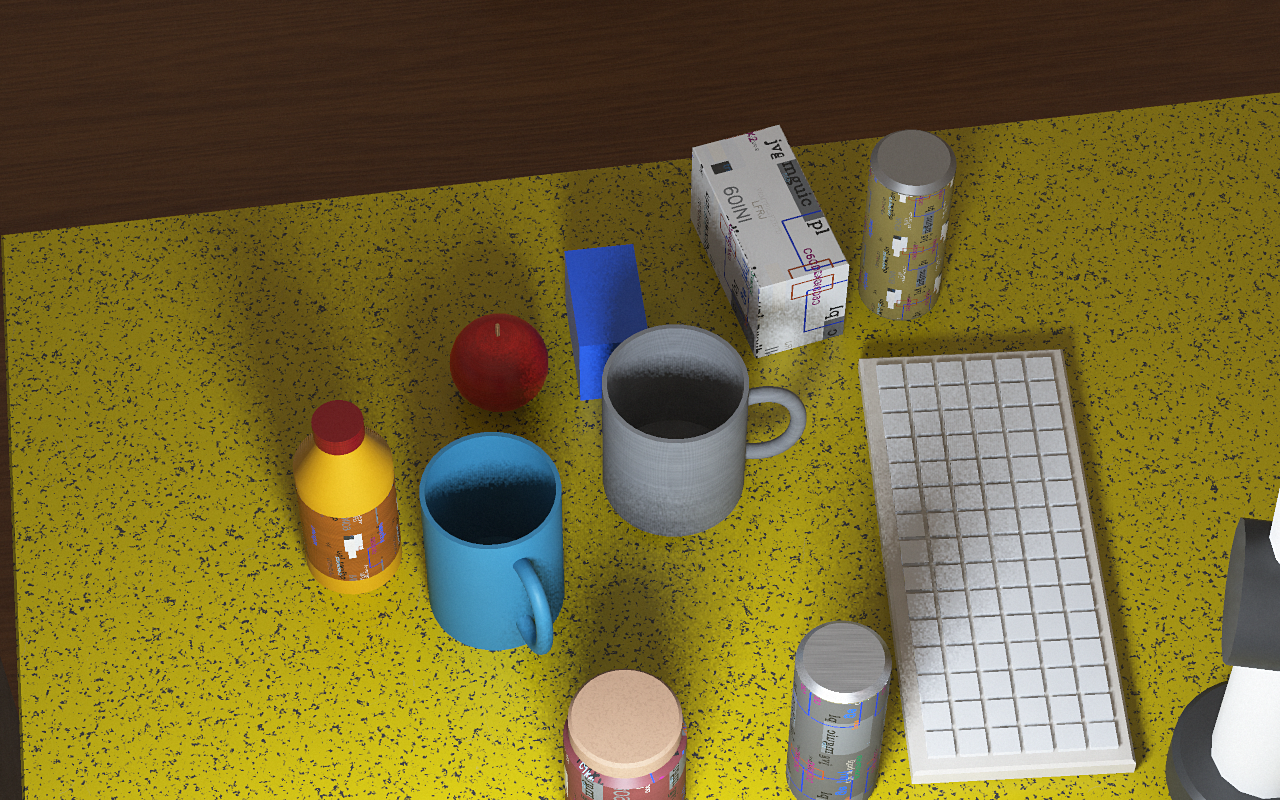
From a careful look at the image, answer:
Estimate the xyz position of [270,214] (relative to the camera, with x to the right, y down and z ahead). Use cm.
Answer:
(-24.4, -12.3, 206.8)

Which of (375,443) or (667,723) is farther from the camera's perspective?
(375,443)

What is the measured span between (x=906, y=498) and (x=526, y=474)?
24.0 cm

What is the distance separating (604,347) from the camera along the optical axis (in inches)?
76.31

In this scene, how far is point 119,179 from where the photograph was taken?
10.354 ft

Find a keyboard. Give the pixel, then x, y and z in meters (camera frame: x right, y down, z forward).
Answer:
(992, 569), at (0.212, 0.102, 1.887)

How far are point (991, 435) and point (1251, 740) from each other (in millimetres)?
294

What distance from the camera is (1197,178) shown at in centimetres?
209.0

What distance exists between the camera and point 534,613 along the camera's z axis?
5.883ft

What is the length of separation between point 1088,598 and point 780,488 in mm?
204

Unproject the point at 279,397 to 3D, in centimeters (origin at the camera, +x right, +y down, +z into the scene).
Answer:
(-22.8, -0.2, 198.1)

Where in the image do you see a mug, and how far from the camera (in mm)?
(494,510), 1892 mm

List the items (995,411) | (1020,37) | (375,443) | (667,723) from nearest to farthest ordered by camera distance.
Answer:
(667,723)
(375,443)
(995,411)
(1020,37)

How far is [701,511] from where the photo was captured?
190.4 centimetres

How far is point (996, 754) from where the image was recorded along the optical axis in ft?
5.954

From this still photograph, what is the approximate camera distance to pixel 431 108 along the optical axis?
321.3 centimetres

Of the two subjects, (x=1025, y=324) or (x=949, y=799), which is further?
(x=1025, y=324)

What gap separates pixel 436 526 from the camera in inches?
70.53

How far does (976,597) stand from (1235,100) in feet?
1.505
